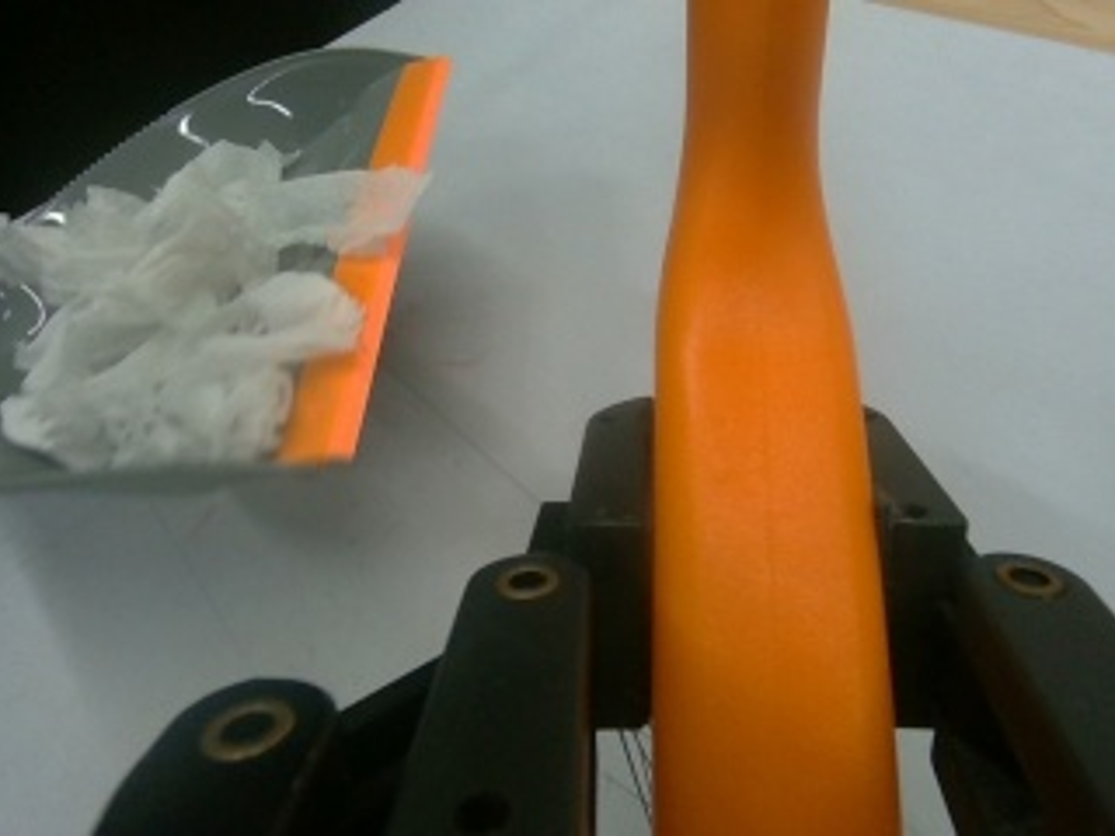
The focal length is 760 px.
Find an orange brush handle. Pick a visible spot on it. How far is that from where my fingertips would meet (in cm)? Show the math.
Where the fingertips would meet: pixel (724, 461), depth ≈ 11.2 cm
Orange brush handle: pixel (775, 729), depth ≈ 6.9 cm
Forward = object depth - fingertip depth = 6.9 - 11.2 = -4.3 cm
Right of the fingertips ≈ 0.1 cm
Down from the fingertips ≈ 2.2 cm
Distance = √(forward² + right² + down²) = √((-4.3)² + 0.1² + 2.2²) = 4.8 cm
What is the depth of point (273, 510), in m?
0.253
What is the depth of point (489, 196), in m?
0.338
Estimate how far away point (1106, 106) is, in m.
0.298
